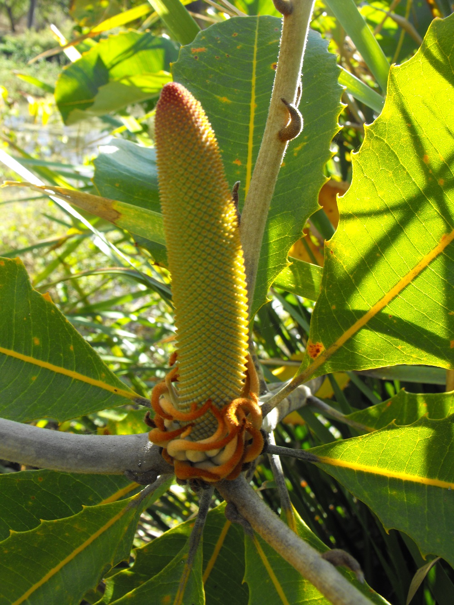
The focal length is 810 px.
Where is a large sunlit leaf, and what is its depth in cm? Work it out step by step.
Pixel: (244, 113)
Edges: (237, 18), (264, 302)
Size in the image = √((264 − 237)² + (302 − 18)²) = 285 px
Real size ≈ 9.5 cm
Depth = focal length × real size ÷ size in the image = 810 × 9.5 ÷ 285 = 27.0 cm
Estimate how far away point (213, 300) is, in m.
0.202
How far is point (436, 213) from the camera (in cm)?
21.0
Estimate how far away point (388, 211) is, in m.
0.215
